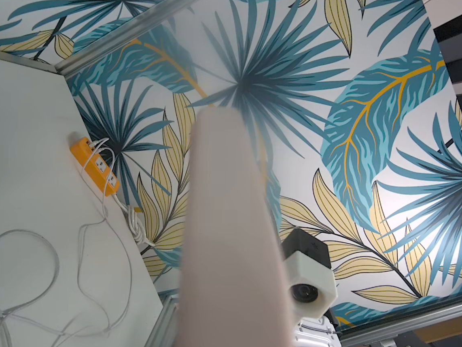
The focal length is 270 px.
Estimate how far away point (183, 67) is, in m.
0.779
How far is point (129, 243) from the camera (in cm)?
78.9
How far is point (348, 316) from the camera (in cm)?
81.6
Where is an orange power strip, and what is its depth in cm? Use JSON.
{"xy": [99, 171], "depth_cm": 72.5}
